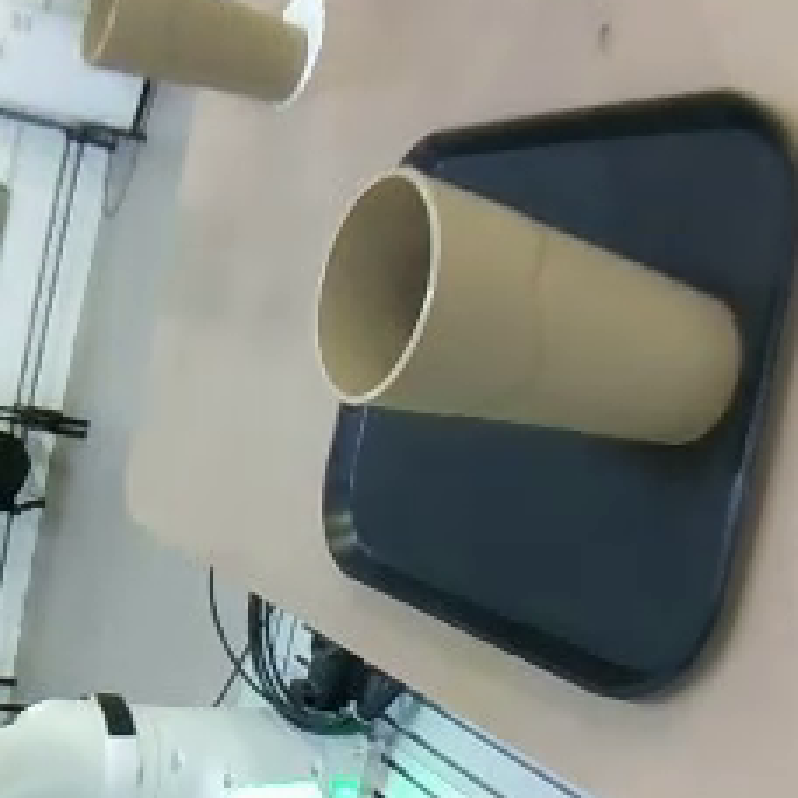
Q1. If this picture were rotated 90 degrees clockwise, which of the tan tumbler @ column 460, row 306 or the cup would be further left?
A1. the tan tumbler

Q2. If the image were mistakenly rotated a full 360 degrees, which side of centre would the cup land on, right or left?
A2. left

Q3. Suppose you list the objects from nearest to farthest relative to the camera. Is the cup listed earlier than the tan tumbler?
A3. no

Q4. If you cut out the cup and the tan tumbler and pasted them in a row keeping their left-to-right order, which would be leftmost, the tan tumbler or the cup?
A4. the cup

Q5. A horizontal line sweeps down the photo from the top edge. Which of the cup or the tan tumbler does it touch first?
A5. the cup

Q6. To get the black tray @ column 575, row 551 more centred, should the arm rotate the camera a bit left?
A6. no

